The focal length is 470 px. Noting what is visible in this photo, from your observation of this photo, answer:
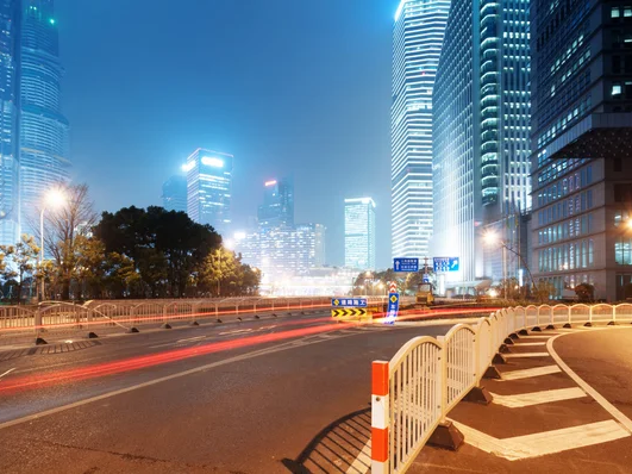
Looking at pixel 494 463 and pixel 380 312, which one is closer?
pixel 494 463

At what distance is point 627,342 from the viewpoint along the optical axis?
56.3 feet

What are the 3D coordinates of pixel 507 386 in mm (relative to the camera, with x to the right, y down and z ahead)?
(3747, 2925, 9357)

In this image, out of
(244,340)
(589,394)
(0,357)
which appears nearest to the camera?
(589,394)

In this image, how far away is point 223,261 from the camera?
208ft

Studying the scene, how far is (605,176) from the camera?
221 ft

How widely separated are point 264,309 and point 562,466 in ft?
117

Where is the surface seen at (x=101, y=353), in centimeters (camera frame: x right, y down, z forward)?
(-675, 365, 1476)

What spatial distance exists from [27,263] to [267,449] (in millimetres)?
38075

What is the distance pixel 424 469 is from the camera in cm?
503

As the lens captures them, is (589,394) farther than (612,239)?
No

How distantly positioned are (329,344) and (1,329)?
41.0 feet

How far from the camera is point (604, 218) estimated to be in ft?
219

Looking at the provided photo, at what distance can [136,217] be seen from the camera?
54.7m

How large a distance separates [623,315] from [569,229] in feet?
184

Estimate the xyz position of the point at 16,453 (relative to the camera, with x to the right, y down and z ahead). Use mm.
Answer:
(-3561, 2564, 5545)

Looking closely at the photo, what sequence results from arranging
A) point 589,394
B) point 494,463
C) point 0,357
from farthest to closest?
point 0,357, point 589,394, point 494,463

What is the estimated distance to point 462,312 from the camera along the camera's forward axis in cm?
3395

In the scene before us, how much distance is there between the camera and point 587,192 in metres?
71.7

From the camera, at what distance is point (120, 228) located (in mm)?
53403

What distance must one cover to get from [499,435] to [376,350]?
29.3 feet

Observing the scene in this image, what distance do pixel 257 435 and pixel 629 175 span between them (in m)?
76.0

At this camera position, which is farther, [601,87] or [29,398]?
[601,87]
